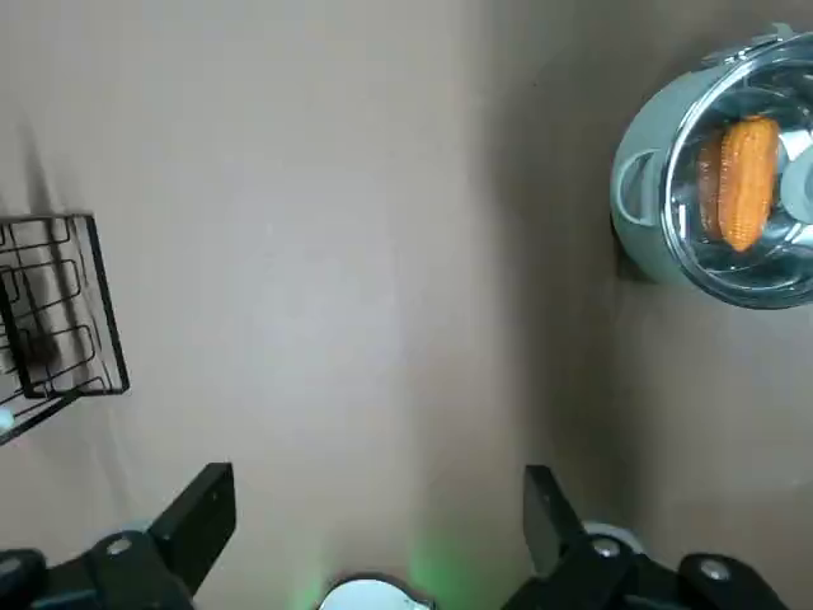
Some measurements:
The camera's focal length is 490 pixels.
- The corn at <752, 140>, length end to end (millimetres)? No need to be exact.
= 134
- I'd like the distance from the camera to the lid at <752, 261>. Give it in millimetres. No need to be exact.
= 534
